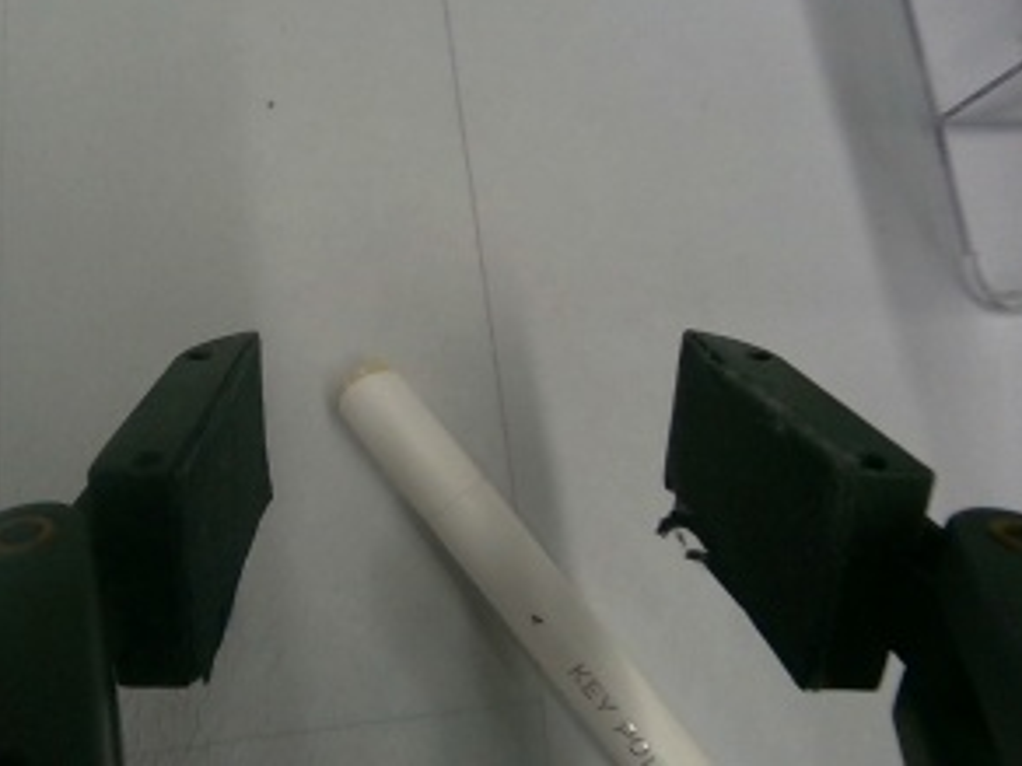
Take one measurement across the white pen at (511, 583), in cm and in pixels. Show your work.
True size ~ 1.3 cm
Endpoints: (487, 603), (547, 555)
Apparent size = sqrt((547 - 487)**2 + (603 - 555)**2) = 77 px
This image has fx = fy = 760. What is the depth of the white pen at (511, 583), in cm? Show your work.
Distance = focal length * true size / apparent size = 760 * 1.3 / 77 = 12.8 cm
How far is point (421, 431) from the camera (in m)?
0.131
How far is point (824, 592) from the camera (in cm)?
7.2
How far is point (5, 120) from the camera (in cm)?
14.9
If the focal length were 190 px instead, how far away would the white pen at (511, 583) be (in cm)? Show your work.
Distance = focal length * true size / apparent size = 190 * 1.3 / 77 = 3.2 cm
